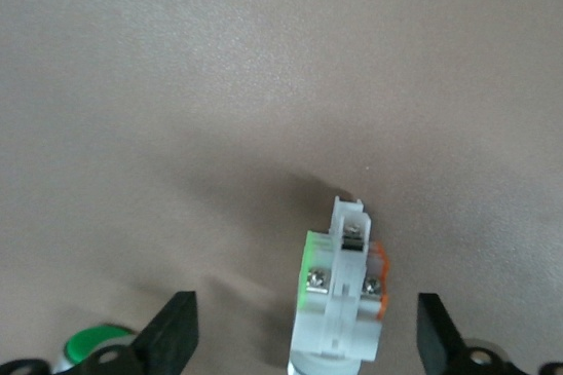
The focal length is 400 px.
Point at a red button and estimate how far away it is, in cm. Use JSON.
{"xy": [339, 290], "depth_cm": 13.7}
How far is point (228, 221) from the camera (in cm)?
16.4
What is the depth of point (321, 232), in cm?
16.7
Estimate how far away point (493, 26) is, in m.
0.160
